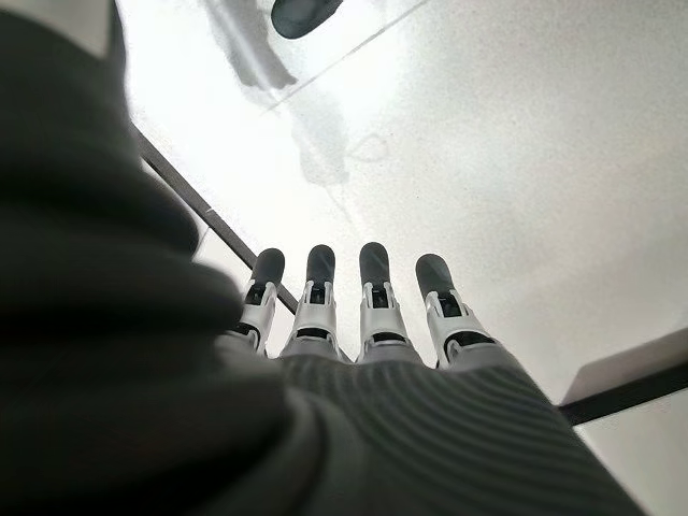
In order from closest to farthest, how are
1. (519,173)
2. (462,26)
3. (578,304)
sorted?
(462,26)
(519,173)
(578,304)

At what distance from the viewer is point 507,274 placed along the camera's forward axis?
732 millimetres

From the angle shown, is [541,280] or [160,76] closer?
[160,76]

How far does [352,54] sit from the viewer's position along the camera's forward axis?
1.613 ft

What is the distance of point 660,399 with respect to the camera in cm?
88.9

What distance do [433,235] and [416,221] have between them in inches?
2.12

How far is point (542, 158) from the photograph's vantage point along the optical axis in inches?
23.18

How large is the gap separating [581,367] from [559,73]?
2.668 ft

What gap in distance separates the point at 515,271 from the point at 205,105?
0.722 m

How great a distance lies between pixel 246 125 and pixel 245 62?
0.091 m

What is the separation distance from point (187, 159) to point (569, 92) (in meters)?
0.661

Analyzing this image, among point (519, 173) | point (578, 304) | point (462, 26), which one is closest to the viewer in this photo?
point (462, 26)

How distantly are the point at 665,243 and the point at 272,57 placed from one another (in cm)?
92.5

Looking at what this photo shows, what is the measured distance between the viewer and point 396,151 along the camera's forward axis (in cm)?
57.8

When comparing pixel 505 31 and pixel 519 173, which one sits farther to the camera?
pixel 519 173

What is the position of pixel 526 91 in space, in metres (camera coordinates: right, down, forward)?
(0.348, -0.280, 0.525)

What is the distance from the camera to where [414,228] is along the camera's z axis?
2.195 ft

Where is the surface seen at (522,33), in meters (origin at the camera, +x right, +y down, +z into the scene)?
(0.315, -0.347, 0.480)

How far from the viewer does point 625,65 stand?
1.655ft

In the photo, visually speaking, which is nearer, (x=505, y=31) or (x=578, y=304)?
(x=505, y=31)

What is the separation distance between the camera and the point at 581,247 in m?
0.695

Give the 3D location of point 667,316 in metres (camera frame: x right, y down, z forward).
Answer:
(0.937, 0.150, 0.827)

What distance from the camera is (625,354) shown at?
89.6cm
